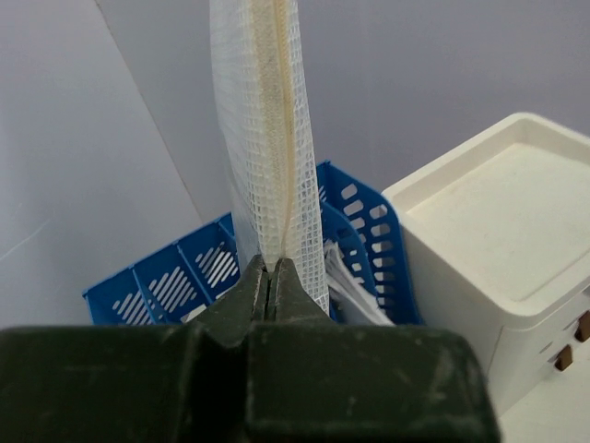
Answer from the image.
Operator: Please determine whether point (366, 305) is closer to the camera than point (346, 149). Write 1 for yes and 0 for no.
Robot: 1
Operator: Please determine whether point (556, 298) is closer to the camera than point (181, 253). Write 1 for yes and 0 for no.
Robot: 1
Operator: Please determine whether point (504, 375) is closer to the camera than point (253, 291). Write 1 for yes and 0 for no.
Robot: 0
Operator: How far back from the lens is point (490, 346)?
Robot: 35.7 centimeters.
